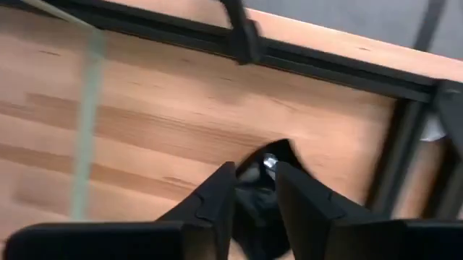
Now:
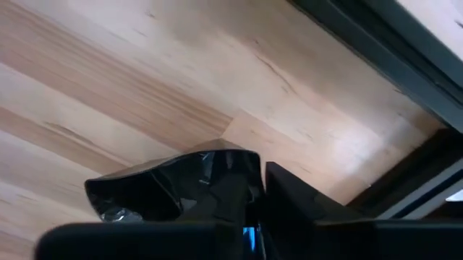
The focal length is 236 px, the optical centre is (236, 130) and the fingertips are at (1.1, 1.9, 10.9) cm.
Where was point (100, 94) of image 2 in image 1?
[192, 149]
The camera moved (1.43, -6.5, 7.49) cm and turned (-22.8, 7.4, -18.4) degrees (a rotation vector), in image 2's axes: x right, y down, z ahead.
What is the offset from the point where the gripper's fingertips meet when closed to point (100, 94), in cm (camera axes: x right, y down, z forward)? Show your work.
Match in image 1: (192, 149)
Lens distortion: small
Without the rotation = (192, 149) rotated by (22.8, -7.4, 18.4) degrees = (168, 31)
Disparity in x = 168 - 100 = 68 px
Pixels from centre = 168 - 236 = -68 px
Depth = (focal length * move right - pixels from centre * move ahead) / disparity = (236 * 1.43 - (-68) * 7.49) / 68 = (337.48 - (-509.32)) / 68 = 846.8 / 68 = 12.5 cm
Right of the camera = (x - centre x) * depth / focal length = (100 - 236) * 12.5 / 236 = -7.2 cm
Down from the camera = (y - centre y) * depth / focal length = (94 - 130) * 12.5 / 236 = -1.9 cm
Offset = (right, down, depth) - fingertips = (-7.2, -1.9, 12.5) - (1.1, 1.9, 10.9) = (-8.3, -3.8, 1.6) cm
If I closed now, would that point be between the fingertips? no
